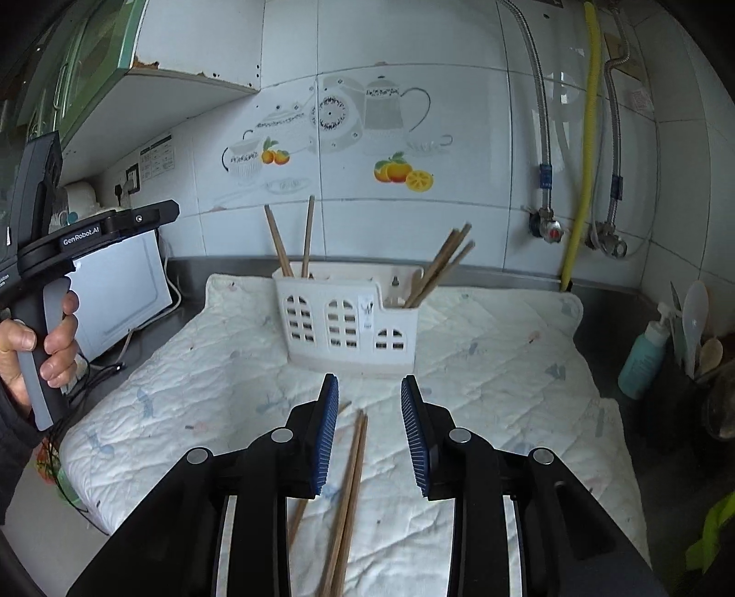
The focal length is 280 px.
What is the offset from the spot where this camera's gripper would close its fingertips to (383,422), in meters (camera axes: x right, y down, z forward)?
(0.019, 0.093, 0.188)

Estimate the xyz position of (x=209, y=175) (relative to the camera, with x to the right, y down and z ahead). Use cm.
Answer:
(-35.3, -30.9, 51.0)

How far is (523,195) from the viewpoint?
0.389m

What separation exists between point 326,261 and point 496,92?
0.438 m

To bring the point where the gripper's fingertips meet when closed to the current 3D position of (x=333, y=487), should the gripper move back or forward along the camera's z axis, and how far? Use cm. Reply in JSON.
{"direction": "forward", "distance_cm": 11.1}

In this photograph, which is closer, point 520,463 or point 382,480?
point 520,463

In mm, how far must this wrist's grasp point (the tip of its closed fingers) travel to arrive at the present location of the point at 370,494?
173

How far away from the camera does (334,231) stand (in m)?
0.509

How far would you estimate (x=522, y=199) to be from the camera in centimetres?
39.2

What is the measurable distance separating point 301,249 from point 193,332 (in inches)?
11.21

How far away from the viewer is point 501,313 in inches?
17.83

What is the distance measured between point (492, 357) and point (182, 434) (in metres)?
0.466

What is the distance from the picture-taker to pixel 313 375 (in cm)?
39.6

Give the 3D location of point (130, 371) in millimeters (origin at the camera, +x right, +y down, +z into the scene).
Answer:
(-459, 115, 397)

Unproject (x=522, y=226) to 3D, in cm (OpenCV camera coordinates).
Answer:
(26.5, -14.6, 41.3)

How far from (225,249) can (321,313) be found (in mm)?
384

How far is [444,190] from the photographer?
16.72 inches

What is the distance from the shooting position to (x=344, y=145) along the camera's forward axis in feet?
1.404

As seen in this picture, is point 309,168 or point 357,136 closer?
point 357,136

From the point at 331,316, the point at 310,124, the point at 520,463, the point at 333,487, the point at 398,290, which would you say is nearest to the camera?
the point at 520,463

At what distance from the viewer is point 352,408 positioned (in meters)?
0.340

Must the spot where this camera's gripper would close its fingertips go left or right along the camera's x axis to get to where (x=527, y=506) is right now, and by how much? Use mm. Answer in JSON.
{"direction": "right", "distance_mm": 40}

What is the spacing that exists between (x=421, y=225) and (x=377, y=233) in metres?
0.079

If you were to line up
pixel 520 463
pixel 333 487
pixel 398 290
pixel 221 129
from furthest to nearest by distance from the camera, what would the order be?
pixel 221 129, pixel 398 290, pixel 333 487, pixel 520 463

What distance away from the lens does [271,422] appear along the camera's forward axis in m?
0.315

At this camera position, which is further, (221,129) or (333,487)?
(221,129)

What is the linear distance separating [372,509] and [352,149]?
51.0 centimetres
